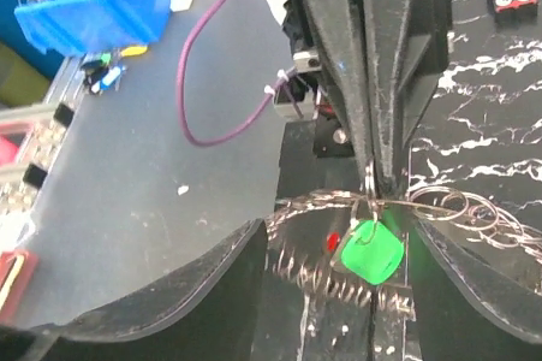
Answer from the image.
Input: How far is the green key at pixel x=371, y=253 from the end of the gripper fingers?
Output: 2.9 cm
